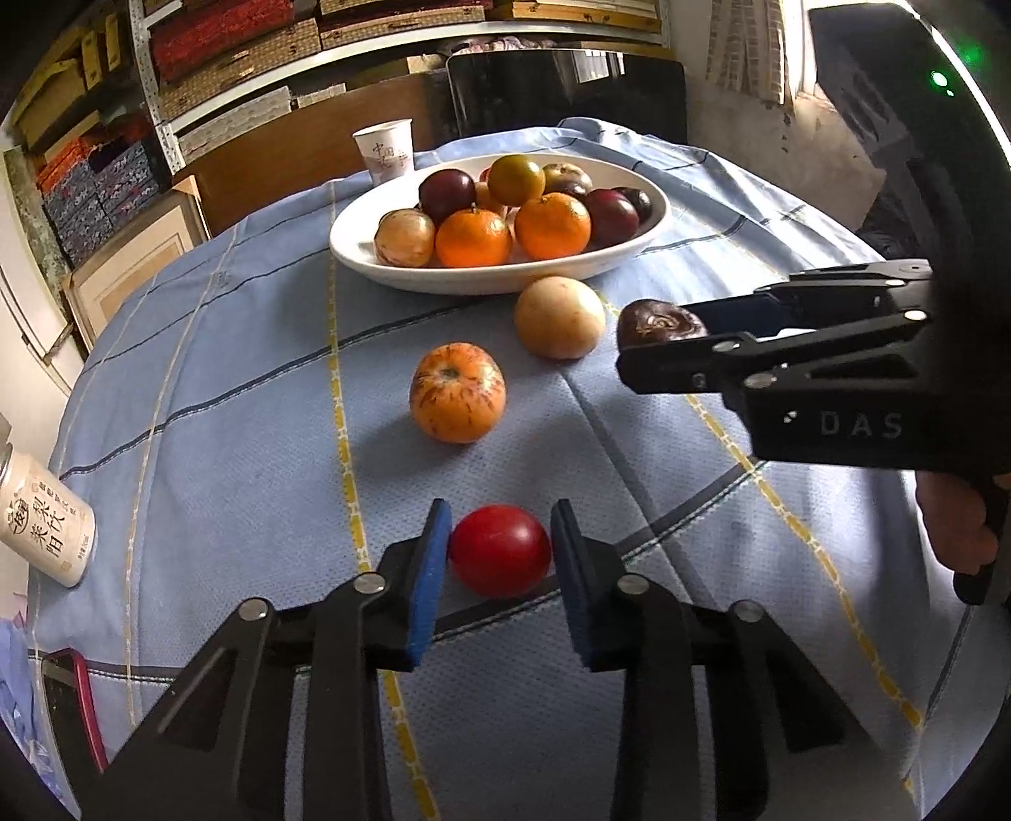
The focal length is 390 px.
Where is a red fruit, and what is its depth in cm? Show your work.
Pixel: (500, 551)
Opposite edges: (455, 574), (545, 529)
Size in the image = √((545 - 455)² + (574 - 529)²) = 101 px
Real size ≈ 3.0 cm
Distance = focal length · real size / size in the image = 390 · 3.0 / 101 = 11.6 cm
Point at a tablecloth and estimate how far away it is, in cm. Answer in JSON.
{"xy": [221, 378], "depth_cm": 21.5}
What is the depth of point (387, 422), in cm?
17.7
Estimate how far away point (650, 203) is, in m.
0.249
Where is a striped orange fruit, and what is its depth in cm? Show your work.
Pixel: (457, 392)
Opposite edges: (458, 342), (458, 444)
Size in the image = 444 - 342 = 102 px
Real size ≈ 4.1 cm
Distance = focal length · real size / size in the image = 390 · 4.1 / 102 = 15.7 cm
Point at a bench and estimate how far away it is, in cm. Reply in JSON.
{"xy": [316, 139], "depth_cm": 88.8}
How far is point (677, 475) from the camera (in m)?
0.146
